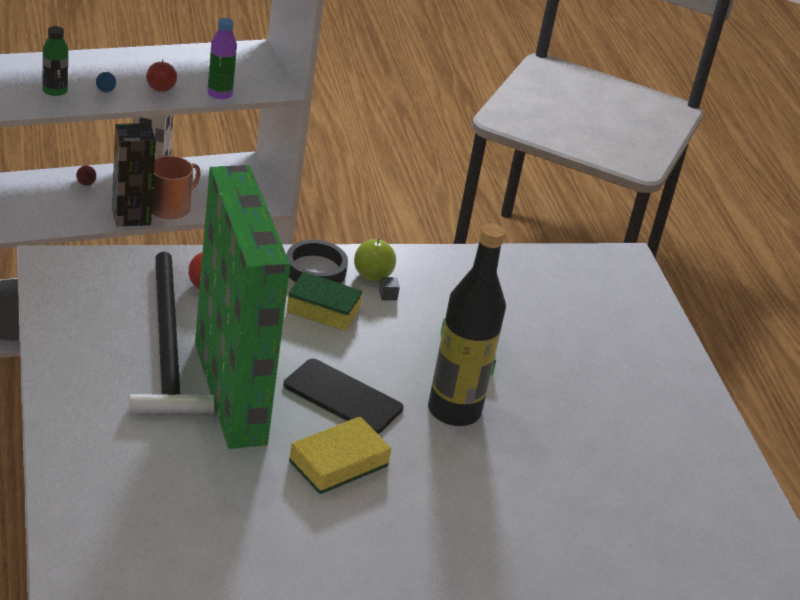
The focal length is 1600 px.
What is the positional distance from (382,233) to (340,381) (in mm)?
1729

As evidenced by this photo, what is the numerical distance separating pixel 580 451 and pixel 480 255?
32.7 cm

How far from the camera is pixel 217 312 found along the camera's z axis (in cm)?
208.3

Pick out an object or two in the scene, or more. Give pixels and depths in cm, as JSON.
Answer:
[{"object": "box", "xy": [240, 305], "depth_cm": 195.1}]

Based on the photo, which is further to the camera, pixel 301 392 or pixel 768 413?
pixel 768 413

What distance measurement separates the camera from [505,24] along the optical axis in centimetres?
491.6

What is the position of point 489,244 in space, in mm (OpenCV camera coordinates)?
(114, -71, 2028)

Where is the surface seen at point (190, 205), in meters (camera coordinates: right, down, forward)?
(-0.440, -0.198, 3.349)

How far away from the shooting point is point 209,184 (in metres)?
2.075

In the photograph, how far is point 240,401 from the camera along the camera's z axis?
2.034m

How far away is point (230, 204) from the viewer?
6.574 ft

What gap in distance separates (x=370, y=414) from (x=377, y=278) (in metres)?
0.302

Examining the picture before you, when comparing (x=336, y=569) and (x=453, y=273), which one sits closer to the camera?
(x=336, y=569)

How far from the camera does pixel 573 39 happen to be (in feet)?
16.078

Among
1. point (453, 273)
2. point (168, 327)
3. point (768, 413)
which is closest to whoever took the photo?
point (168, 327)

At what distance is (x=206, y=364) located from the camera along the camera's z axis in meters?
2.175

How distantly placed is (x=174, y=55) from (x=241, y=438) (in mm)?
1426

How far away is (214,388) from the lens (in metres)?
2.135
